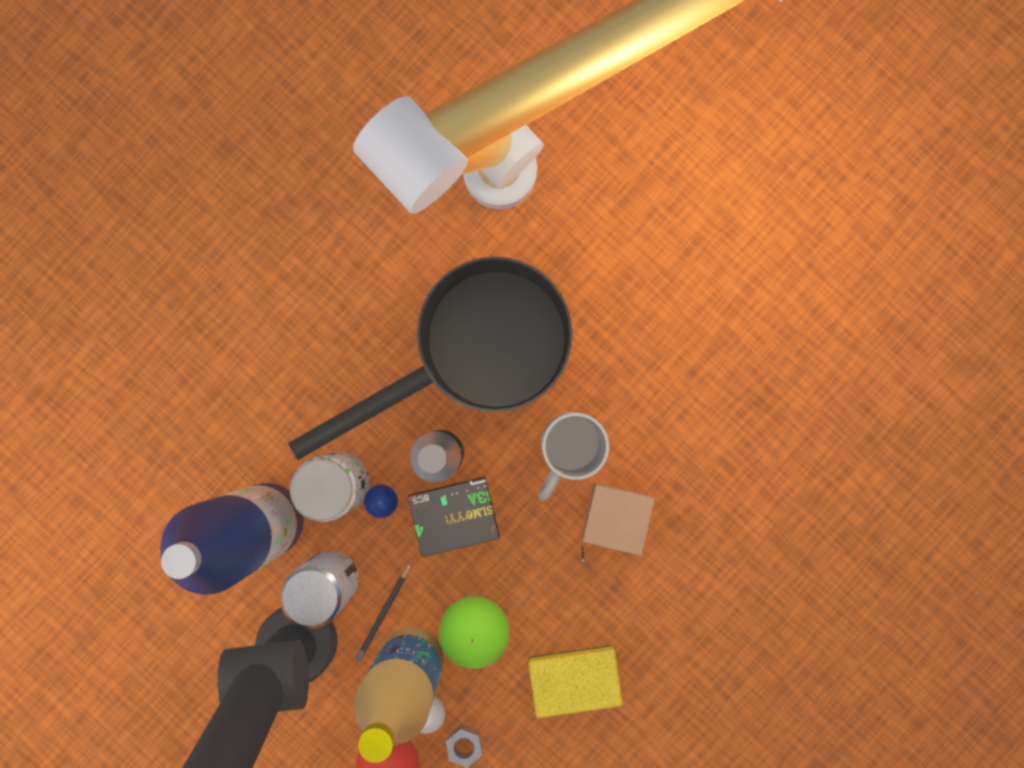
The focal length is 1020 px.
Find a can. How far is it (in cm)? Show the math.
Pixel: (319, 589)
Opposite edges: (299, 568), (340, 609)
Size in the image = sqrt((340 - 299)^2 + (609 - 568)^2) = 58 px
True size: about 6.1 cm
Depth = focal length * true size / size in the image = 1020 * 6.1 / 58 = 107.3 cm
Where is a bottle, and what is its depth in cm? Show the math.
Pixel: (437, 455)
Opposite edges: (417, 474), (456, 435)
Size in the image = sqrt((456 - 417)^2 + (474 - 435)^2) = 55 px
True size: about 6.0 cm
Depth = focal length * true size / size in the image = 1020 * 6.0 / 55 = 111.3 cm
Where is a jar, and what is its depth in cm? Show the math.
Pixel: (329, 486)
Opposite edges: (319, 456), (339, 516)
Size in the image = sqrt((339 - 319)^2 + (516 - 456)^2) = 63 px
True size: about 6.8 cm
Depth = focal length * true size / size in the image = 1020 * 6.8 / 63 = 110.1 cm
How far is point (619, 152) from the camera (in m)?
1.208
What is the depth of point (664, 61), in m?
1.209
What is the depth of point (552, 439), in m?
1.199
